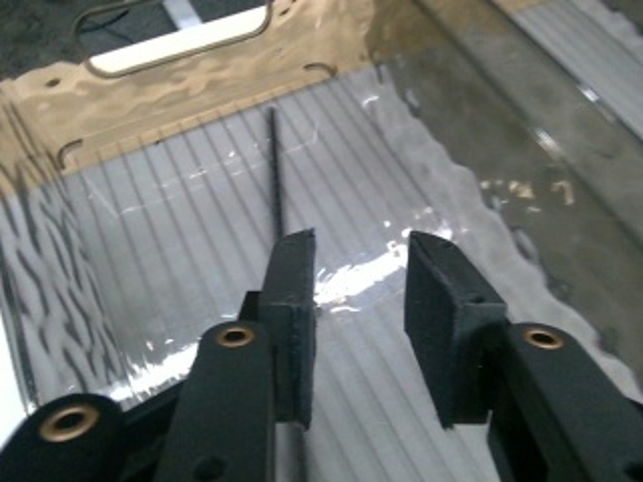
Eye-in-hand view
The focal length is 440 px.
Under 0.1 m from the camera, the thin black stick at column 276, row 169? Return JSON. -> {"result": false}
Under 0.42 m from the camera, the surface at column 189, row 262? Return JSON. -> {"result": true}
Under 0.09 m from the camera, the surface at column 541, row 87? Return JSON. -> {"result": false}
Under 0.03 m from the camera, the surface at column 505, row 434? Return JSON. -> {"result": false}
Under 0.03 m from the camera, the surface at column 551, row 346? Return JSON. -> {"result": false}
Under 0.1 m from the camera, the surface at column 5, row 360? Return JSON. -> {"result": false}
